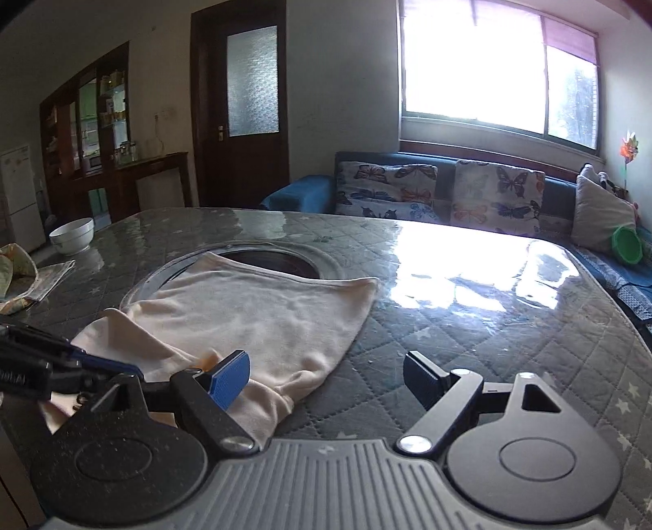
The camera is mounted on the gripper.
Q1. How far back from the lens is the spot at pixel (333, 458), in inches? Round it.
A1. 2 in or so.

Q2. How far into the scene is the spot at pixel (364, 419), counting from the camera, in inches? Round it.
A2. The spot at pixel (364, 419) sits about 9 in away.

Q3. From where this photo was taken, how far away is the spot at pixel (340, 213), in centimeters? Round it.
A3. Close to 166 cm.

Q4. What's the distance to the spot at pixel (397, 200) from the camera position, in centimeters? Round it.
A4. The camera is 170 cm from the spot at pixel (397, 200).

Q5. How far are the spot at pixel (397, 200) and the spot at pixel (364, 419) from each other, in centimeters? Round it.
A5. Close to 164 cm.

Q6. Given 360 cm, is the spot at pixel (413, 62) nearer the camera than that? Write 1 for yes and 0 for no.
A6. 1

